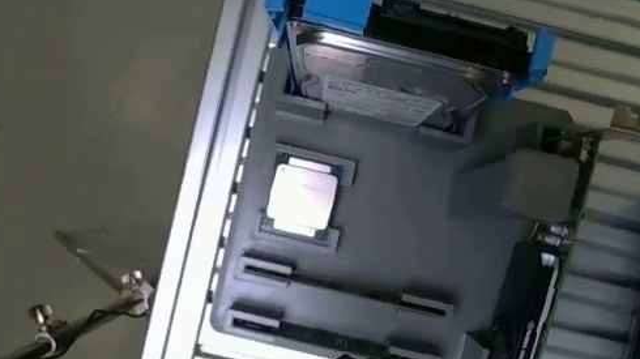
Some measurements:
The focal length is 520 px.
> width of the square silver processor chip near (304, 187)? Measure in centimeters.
Close to 4.3cm.
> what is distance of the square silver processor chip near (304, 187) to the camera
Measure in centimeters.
Depth: 34.3cm.
